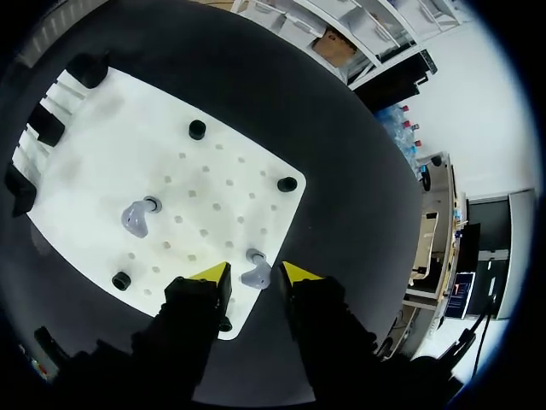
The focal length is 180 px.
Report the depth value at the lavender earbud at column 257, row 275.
3.9 inches
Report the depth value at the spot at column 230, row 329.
4.3 inches
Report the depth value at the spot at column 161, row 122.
4.4 inches
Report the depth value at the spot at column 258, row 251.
5.1 inches
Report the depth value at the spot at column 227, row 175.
5.1 inches
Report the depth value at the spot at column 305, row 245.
6.2 inches
